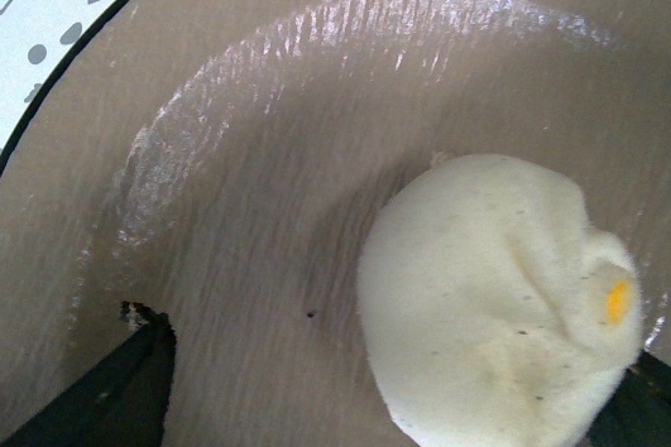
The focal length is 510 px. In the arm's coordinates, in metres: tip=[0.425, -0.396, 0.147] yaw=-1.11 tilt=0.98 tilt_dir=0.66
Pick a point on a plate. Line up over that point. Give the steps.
Plate: pixel (228, 166)
Where the gripper would land: (360, 329)
Offset right in the picture ~ -0.041 m
Offset up in the picture ~ 0.054 m
Picture right, in the arm's axes = (cos(yaw), sin(yaw)) = (cos(-1.11), sin(-1.11)) = (0.445, -0.896)
Picture up, in the arm's axes = (-sin(yaw), cos(yaw)) = (0.896, 0.445)
Move = offset right * picture right + offset up * picture up = -0.041 * (0.445, -0.896) + 0.054 * (0.896, 0.445) = (0.030, 0.061) m
Goal = tip + move = (0.425, -0.396) + (0.030, 0.061) = (0.455, -0.335) m
Distance to move = sqrt(0.030**2 + 0.061**2) = 0.068 m
Lined up to begin with (within 0.02 m)? 0.068 >= 0.02, so no
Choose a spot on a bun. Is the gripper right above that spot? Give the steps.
Bun: pixel (495, 311)
Where the gripper would land: (360, 329)
Offset right in the picture ~ 0.025 m
Offset up in the picture ~ -0.002 m
Picture right, in the arm's axes = (cos(yaw), sin(yaw)) = (cos(-1.11), sin(-1.11)) = (0.445, -0.896)
Picture up, in the arm's axes = (-sin(yaw), cos(yaw)) = (0.896, 0.445)
Move = offset right * picture right + offset up * picture up = 0.025 * (0.445, -0.896) + (-0.002) * (0.896, 0.445) = (0.009, -0.023) m
Goal = tip + move = (0.425, -0.396) + (0.009, -0.023) = (0.434, -0.419) m
Distance to move = sqrt(0.009**2 + (-0.023)**2) = 0.025 m
Lined up (within 0.02 m)? 0.025 >= 0.02, so no
